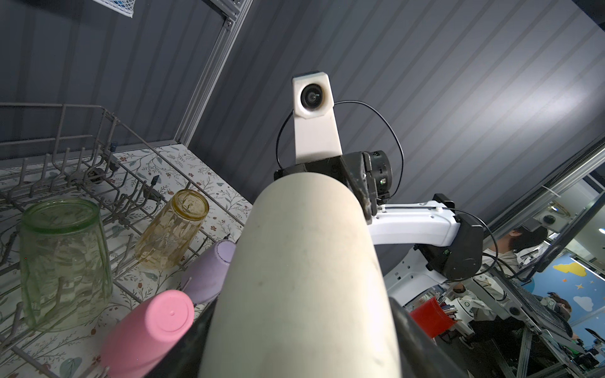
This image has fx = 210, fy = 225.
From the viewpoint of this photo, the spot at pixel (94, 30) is 409mm away.
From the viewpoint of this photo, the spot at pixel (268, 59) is 682mm away.
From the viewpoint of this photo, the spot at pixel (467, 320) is 1141mm away.
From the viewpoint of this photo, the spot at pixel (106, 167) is 449mm away.
